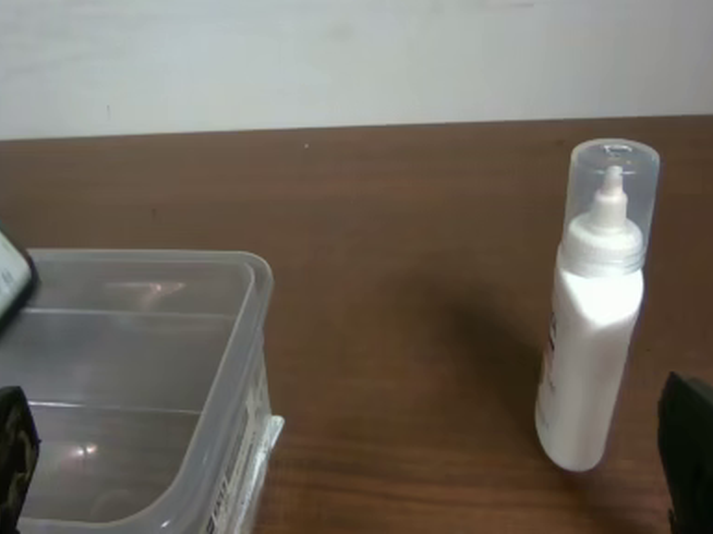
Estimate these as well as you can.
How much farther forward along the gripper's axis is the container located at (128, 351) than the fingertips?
6.8in

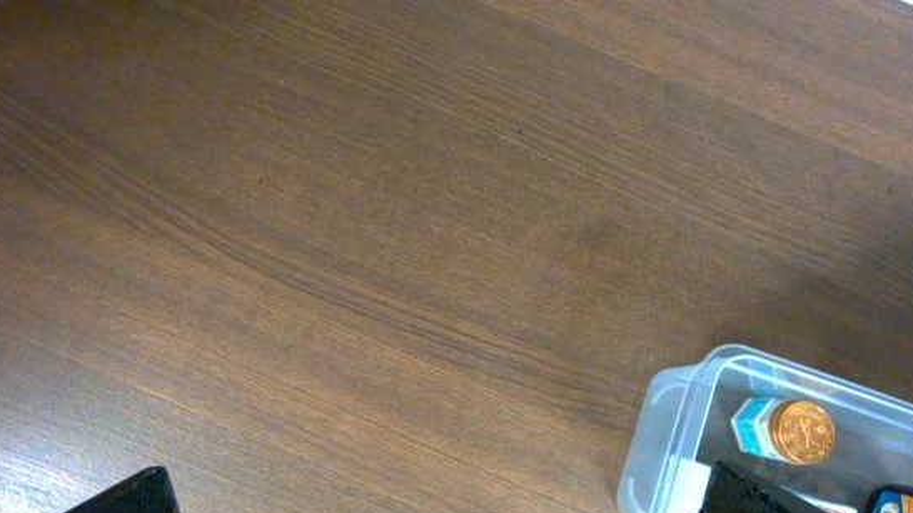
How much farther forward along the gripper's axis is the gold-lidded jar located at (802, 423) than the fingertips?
7.9in

